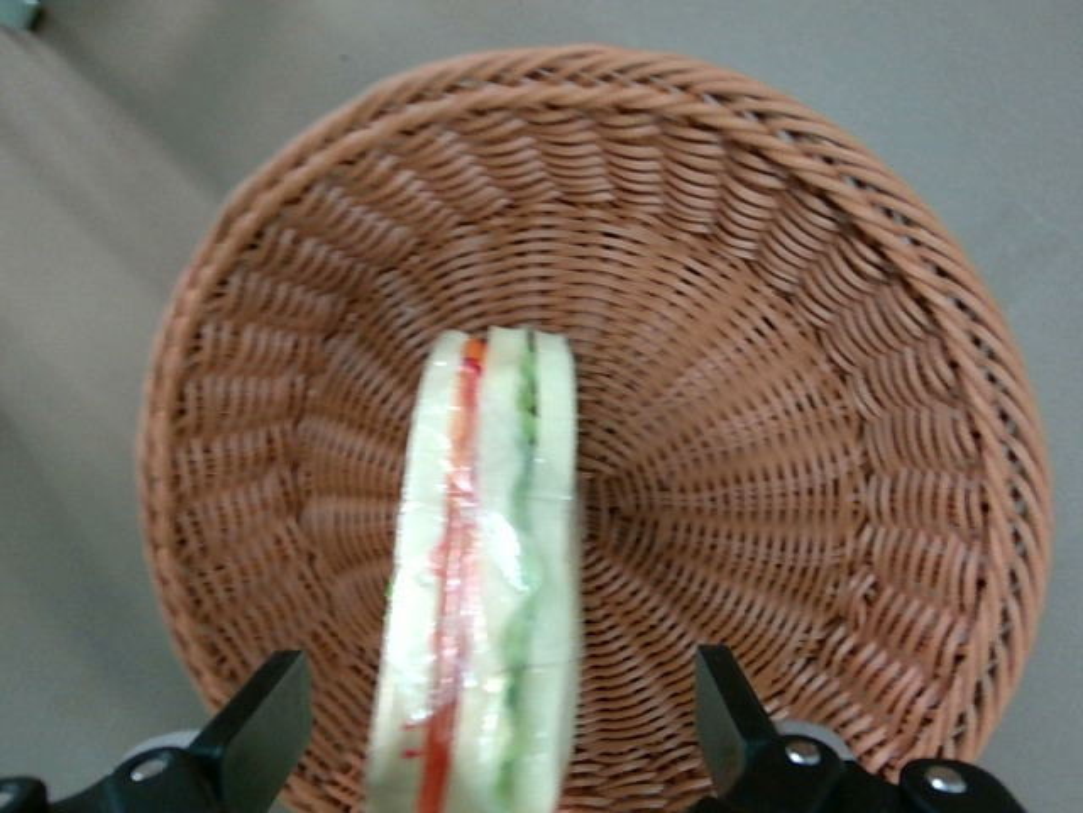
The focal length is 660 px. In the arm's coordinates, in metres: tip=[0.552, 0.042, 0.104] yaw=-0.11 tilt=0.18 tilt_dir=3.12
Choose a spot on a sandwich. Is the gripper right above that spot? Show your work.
Sandwich: at (483, 593)
Going straight down, the gripper lands at: (506, 610)
Offset right in the image ≈ -0.006 m
Offset up in the image ≈ 0.002 m
Image right, in the arm's axes = (cos(yaw), sin(yaw)) = (cos(-0.11), sin(-0.11)) = (0.994, -0.110)
Image up, in the arm's axes = (-sin(yaw), cos(yaw)) = (0.110, 0.994)
Move = offset right × image right + offset up × image up = -0.006 × (0.994, -0.110) + 0.002 × (0.110, 0.994) = (-0.006, 0.003) m
New position = tip + move = (0.552, 0.042) + (-0.006, 0.003) = (0.546, 0.045) m
Distance to move = √((-0.006)² + 0.003²) = 0.007 m
Lined up (within 0.02 m)? 0.007 < 0.02, so yes
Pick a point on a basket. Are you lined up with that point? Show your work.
Basket: at (813, 425)
Going straight down, the gripper lands at: (506, 610)
Offset right in the image ≈ 0.093 m
Offset up in the image ≈ 0.034 m
Image right, in the arm's axes = (cos(yaw), sin(yaw)) = (cos(-0.11), sin(-0.11)) = (0.994, -0.110)
Image up, in the arm's axes = (-sin(yaw), cos(yaw)) = (0.110, 0.994)
Move = offset right × image right + offset up × image up = 0.093 × (0.994, -0.110) + 0.034 × (0.110, 0.994) = (0.096, 0.024) m
New position = tip + move = (0.552, 0.042) + (0.096, 0.024) = (0.648, 0.066) m
Distance to move = √(0.096² + 0.024²) = 0.099 m
Lined up (within 0.02 m)? 0.099 ≥ 0.02, so no
